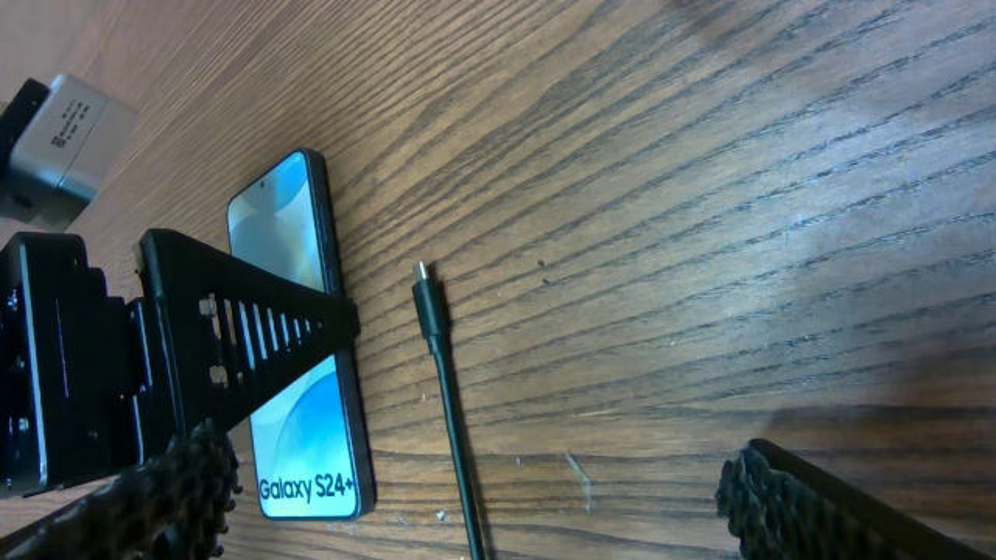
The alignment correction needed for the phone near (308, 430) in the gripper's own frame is 8 centimetres left and 7 centimetres down.
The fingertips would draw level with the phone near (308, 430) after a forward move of 9 centimetres.
